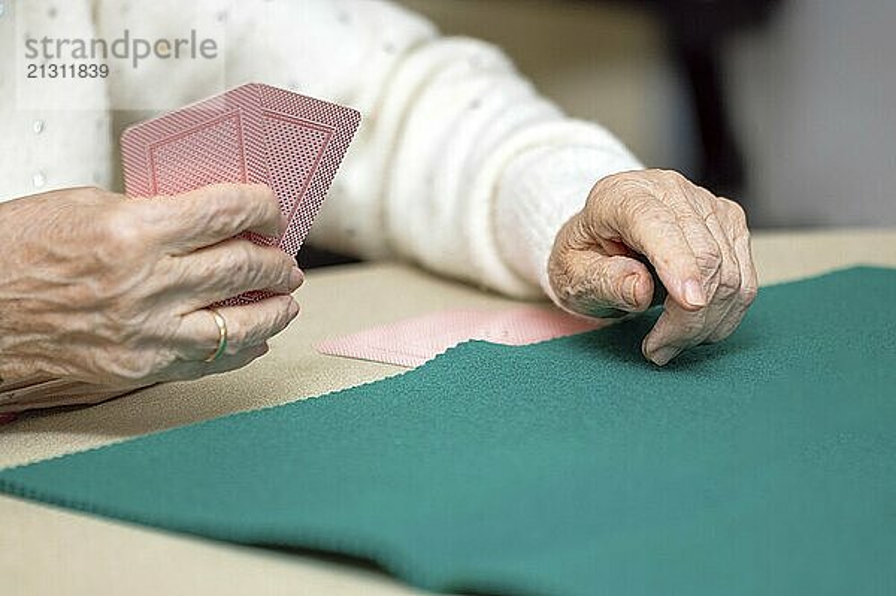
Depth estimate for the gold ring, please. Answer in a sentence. Relative to the camera, the gold ring sits at a depth of 92.6cm.
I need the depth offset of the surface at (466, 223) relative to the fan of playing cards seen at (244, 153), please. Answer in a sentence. The front-to-back separation from the fan of playing cards seen at (244, 153) back to the surface at (466, 223) is 33.1cm.
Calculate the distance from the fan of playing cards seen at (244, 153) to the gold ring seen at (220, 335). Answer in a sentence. In the real scene, the fan of playing cards seen at (244, 153) and the gold ring seen at (220, 335) are separated by 7.8cm, point to point.
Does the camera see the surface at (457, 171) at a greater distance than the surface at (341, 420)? Yes.
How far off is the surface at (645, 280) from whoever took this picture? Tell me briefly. The camera is separated from the surface at (645, 280) by 101.8cm.
